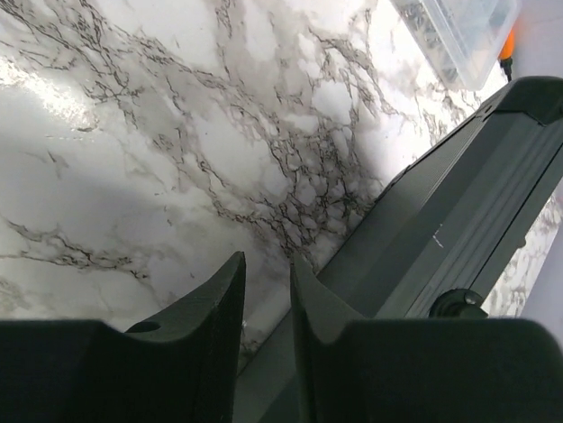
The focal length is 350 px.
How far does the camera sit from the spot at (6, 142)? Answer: Close to 21.5cm.
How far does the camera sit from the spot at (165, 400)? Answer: Close to 5.7cm.
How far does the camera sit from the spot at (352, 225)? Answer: Close to 41.9cm.
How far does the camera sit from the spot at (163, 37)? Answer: Close to 25.3cm.
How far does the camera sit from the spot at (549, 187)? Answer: Close to 18.4cm.
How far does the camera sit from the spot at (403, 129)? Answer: Close to 43.5cm.
